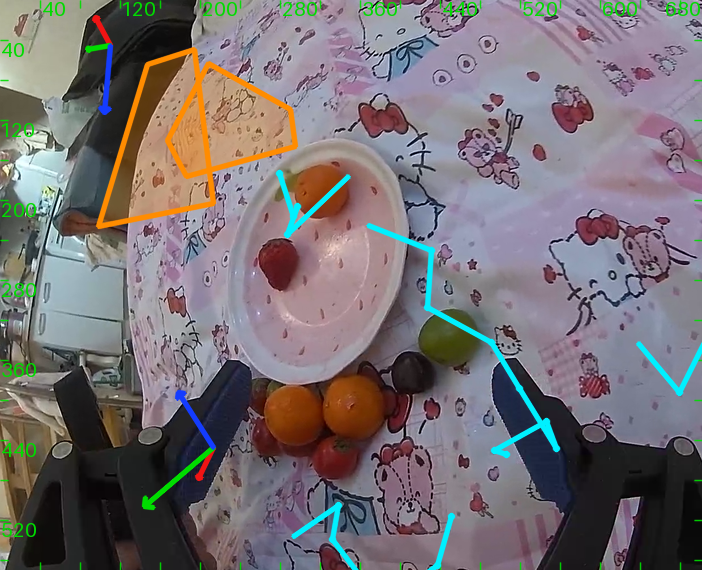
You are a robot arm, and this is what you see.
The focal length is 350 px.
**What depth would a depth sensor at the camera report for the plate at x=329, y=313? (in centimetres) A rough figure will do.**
about 28cm

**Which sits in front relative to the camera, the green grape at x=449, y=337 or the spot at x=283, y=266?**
the green grape at x=449, y=337

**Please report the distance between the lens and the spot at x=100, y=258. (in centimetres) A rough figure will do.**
about 83cm

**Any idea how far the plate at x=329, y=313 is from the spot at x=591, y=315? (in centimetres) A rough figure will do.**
about 19cm

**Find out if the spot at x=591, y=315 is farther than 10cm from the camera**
yes

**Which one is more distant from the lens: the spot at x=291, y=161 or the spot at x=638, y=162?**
the spot at x=291, y=161

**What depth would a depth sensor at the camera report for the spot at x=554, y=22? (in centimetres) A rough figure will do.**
about 15cm

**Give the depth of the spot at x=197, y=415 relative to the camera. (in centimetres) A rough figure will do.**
about 8cm

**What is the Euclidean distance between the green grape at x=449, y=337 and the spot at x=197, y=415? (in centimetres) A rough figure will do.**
about 14cm

